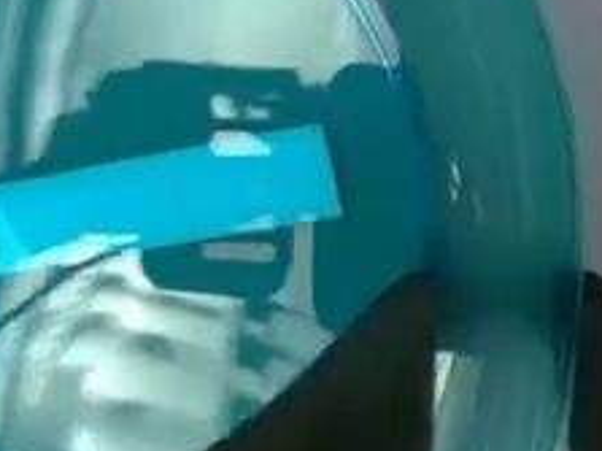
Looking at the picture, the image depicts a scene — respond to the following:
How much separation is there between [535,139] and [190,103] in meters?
0.042

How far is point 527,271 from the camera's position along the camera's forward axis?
104 mm

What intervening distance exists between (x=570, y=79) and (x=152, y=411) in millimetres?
69

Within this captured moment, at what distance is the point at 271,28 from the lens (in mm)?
103

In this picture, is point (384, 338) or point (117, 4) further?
point (117, 4)

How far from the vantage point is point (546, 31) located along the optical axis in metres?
0.096

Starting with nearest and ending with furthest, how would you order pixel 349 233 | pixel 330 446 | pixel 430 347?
pixel 330 446, pixel 430 347, pixel 349 233

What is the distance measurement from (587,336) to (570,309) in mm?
13

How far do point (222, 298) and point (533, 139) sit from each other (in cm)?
4.4

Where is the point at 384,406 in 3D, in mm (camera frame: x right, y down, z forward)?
(7, 14, 71)

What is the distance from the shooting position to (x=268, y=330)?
0.374ft

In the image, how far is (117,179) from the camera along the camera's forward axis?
0.368ft

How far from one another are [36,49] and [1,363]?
0.138ft

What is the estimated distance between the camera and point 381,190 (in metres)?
0.106

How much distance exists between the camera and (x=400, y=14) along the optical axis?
0.325ft

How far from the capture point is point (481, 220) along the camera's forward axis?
104 mm

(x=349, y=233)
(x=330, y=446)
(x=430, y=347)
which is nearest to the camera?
(x=330, y=446)

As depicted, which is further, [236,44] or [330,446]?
[236,44]

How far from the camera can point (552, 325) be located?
10.4cm

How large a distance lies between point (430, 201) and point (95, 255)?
0.043 m

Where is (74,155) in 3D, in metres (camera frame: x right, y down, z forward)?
(-0.028, -0.009, 0.112)

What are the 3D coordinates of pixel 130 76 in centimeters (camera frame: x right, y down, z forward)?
(-2.0, -1.8, 10.8)

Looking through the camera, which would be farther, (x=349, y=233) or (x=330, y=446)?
(x=349, y=233)
